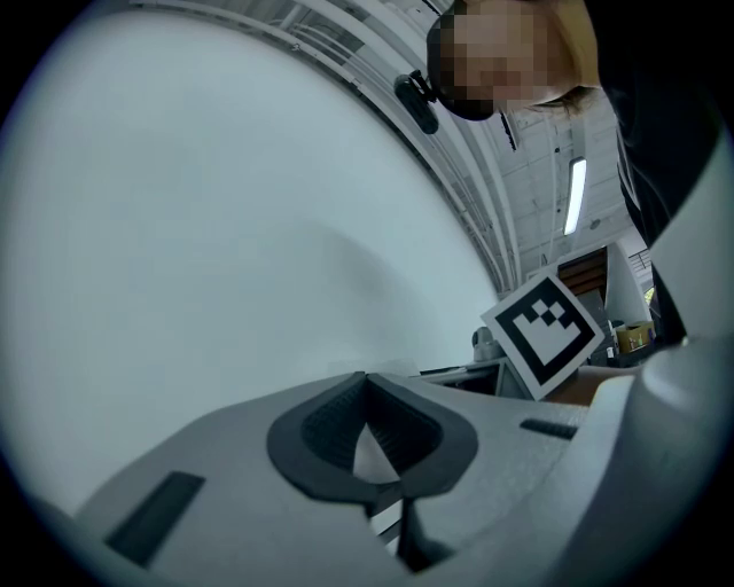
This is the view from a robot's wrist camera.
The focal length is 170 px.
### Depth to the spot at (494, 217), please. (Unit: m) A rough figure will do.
1.45m

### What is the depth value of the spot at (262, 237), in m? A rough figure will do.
0.17m

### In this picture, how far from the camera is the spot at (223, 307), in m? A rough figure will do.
0.13m

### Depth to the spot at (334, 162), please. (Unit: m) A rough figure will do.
0.30m

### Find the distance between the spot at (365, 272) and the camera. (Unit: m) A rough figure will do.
0.28m

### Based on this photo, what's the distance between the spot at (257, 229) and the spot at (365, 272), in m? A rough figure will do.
0.17m

